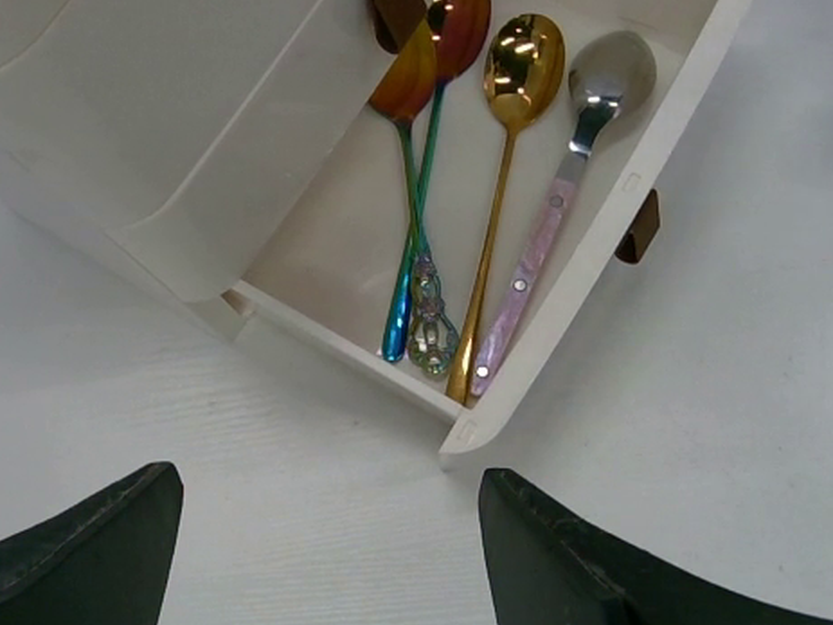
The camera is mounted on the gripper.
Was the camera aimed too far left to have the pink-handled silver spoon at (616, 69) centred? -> Yes.
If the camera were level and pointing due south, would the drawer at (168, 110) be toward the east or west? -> East.
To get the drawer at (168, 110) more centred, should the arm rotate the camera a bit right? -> No.
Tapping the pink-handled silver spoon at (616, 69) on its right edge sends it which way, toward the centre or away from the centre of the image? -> Toward the centre.
